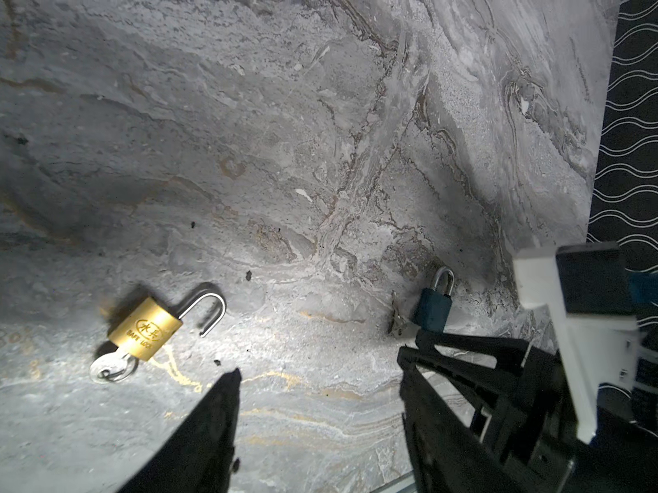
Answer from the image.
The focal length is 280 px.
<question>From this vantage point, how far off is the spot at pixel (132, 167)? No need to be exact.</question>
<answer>About 14 centimeters.</answer>
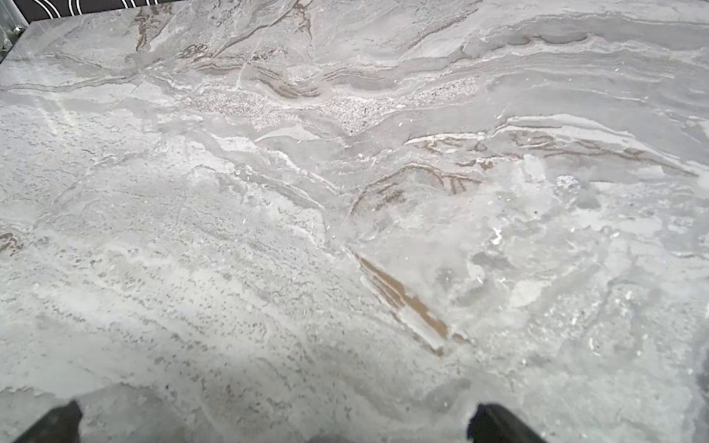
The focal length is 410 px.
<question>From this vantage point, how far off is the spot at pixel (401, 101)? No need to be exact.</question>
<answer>About 25 centimeters.</answer>
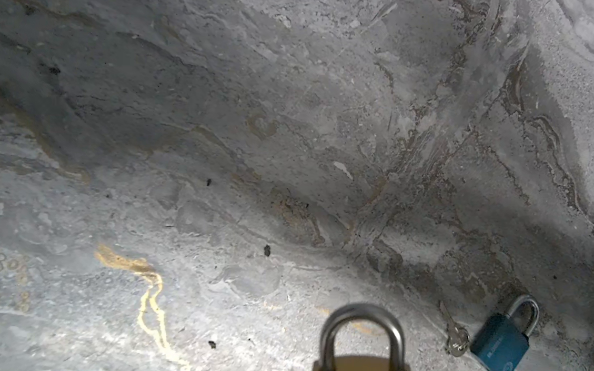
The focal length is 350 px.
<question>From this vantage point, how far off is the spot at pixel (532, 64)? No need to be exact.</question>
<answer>About 24 centimeters.</answer>
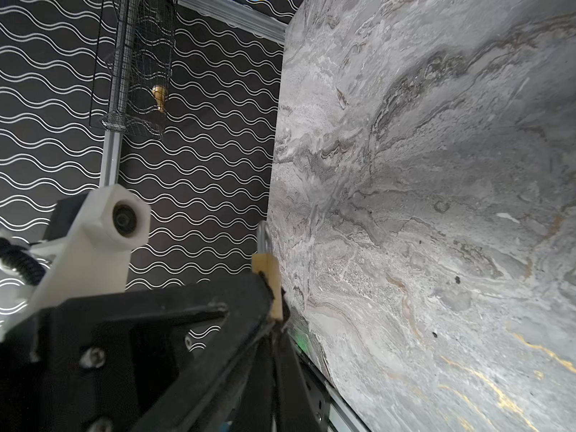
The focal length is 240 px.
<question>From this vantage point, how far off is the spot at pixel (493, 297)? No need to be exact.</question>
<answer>About 20 centimeters.</answer>
